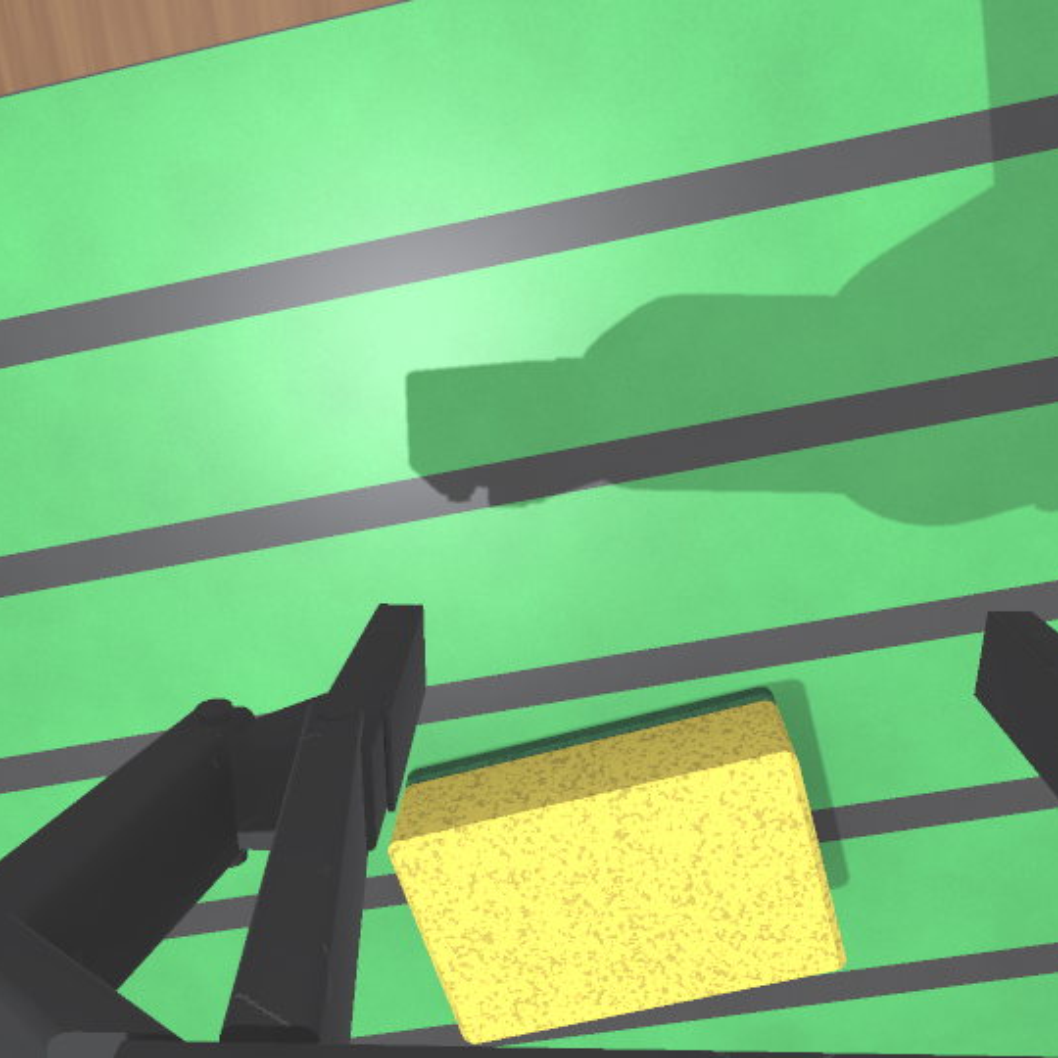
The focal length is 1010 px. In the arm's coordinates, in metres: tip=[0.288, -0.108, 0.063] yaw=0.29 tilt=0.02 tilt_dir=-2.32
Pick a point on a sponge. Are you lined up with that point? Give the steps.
Sponge: at (618, 868)
Going straight down, the gripper lands at: (663, 510)
Gap right in the picture ≈ -0.009 m
Gap up in the picture ≈ -0.076 m
Picture right, in the arm's axes = (cos(yaw), sin(yaw)) = (cos(0.29), sin(0.29)) = (0.958, 0.286)
Picture up, in the arm's axes = (-sin(yaw), cos(yaw)) = (-0.286, 0.958)
Move = gap right × picture right + gap up × picture up = -0.009 × (0.958, 0.286) + (-0.076) × (-0.286, 0.958) = (0.013, -0.075) m
Goal = tip + move = (0.288, -0.108) + (0.013, -0.075) = (0.301, -0.183) m
Length of the move = √(0.013² + (-0.075)²) = 0.076 m
Lined up (within 0.02 m)? 0.076 ≥ 0.02, so no
